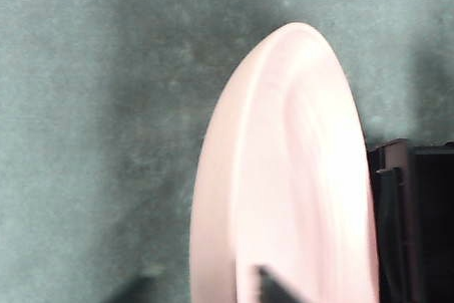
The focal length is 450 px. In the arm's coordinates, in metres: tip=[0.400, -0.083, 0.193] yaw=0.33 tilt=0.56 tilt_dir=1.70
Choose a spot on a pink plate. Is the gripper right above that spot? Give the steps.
Pink plate: at (284, 196)
Where the gripper would land: (207, 279)
Gap right in the image ≈ 0.047 m
Gap up in the image ≈ 0.035 m
Image right, in the arm's axes = (cos(yaw), sin(yaw)) = (cos(0.33), sin(0.33)) = (0.946, 0.324)
Image up, in the arm's axes = (-sin(yaw), cos(yaw)) = (-0.324, 0.946)
Move = gap right × image right + gap up × image up = 0.047 × (0.946, 0.324) + 0.035 × (-0.324, 0.946) = (0.033, 0.048) m
Target = tip + move = (0.400, -0.083) + (0.033, 0.048) = (0.433, -0.035) m
Length of the move = √(0.033² + 0.048²) = 0.058 m
Lined up (within 0.02 m)? 0.058 ≥ 0.02, so no
